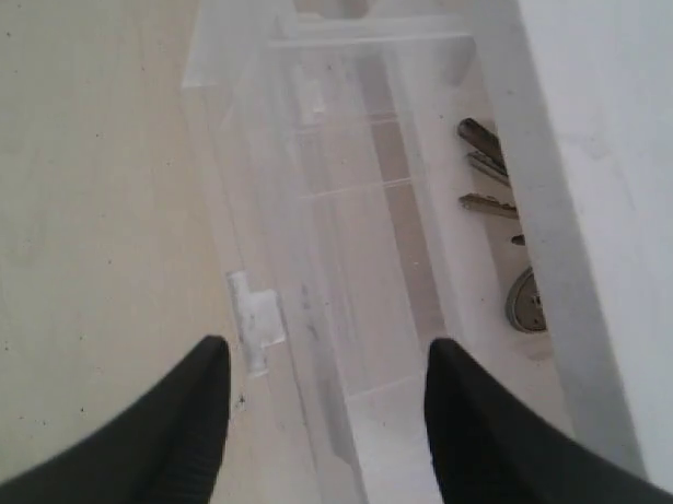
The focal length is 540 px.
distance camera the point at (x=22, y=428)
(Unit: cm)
27.4 centimetres.
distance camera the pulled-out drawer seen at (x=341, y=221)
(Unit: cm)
35.1 centimetres.
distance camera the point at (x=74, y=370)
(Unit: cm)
28.7 centimetres.
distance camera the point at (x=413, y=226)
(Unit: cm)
36.2 centimetres.
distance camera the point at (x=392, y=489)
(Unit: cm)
34.0 centimetres.
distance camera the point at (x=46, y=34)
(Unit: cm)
31.0 centimetres.
